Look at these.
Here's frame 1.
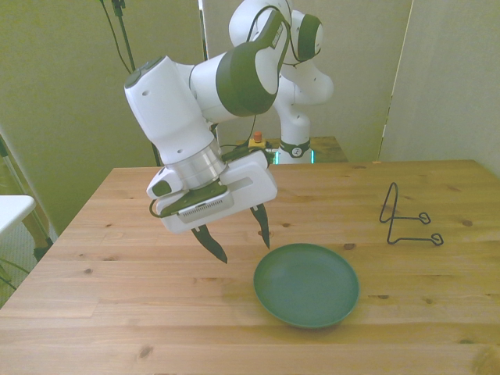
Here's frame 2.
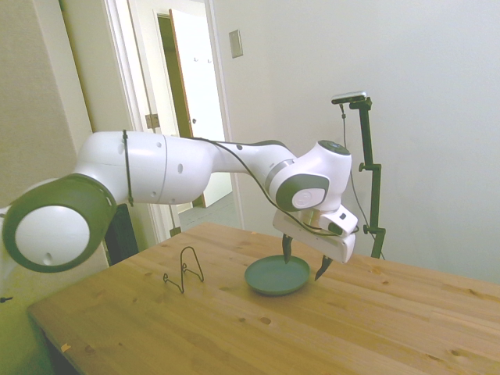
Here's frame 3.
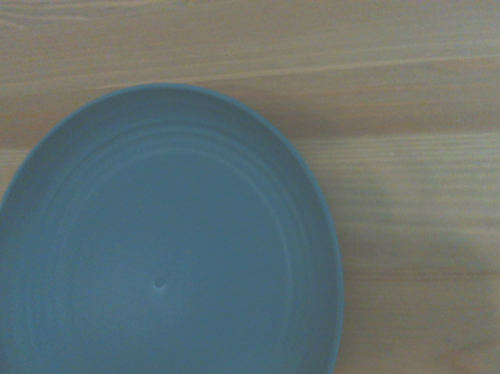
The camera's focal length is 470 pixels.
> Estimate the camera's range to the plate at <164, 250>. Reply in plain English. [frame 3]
9.8 inches, roughly.
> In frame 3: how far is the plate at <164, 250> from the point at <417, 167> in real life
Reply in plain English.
Straight line: 5.2 inches.
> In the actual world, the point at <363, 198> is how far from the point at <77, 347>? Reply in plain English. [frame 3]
I'd say 6.5 inches.
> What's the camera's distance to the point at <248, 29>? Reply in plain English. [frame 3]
Approximately 10.1 inches.
